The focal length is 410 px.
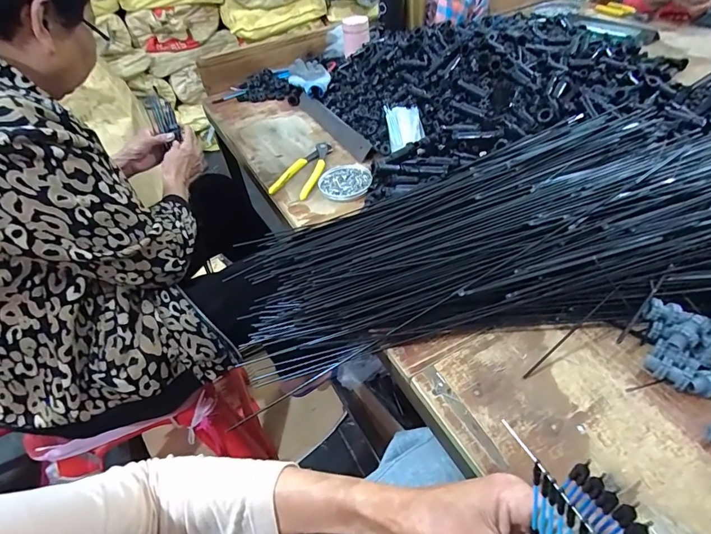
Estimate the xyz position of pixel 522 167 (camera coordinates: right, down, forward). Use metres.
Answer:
(0.227, -0.134, 0.559)

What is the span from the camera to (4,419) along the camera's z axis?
611mm

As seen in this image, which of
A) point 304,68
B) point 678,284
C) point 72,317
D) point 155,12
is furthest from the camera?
point 155,12

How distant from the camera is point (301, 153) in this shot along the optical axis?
0.773 m

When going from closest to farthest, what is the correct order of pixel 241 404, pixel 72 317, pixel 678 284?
pixel 678 284, pixel 72 317, pixel 241 404

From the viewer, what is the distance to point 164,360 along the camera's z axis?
2.167ft

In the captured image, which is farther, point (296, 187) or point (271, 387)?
point (271, 387)

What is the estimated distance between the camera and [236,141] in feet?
2.820

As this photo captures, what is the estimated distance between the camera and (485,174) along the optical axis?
559 millimetres

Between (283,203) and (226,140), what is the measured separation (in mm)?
316

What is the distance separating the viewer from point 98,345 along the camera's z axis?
62.1 cm

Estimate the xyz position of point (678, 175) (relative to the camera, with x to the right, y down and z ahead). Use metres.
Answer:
(0.384, -0.108, 0.489)

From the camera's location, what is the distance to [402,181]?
667mm

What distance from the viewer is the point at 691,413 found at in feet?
1.258

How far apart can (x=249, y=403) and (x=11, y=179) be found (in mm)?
882

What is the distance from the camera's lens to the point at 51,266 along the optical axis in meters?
0.560

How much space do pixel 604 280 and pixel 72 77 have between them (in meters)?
0.745

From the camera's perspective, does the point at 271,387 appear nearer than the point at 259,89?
No

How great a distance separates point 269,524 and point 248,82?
96.3 cm

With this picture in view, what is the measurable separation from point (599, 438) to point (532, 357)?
9.3 centimetres

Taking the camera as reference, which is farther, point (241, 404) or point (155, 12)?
point (155, 12)

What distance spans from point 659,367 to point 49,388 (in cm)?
77.5

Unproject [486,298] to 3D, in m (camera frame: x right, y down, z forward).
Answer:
(0.145, 0.034, 0.456)
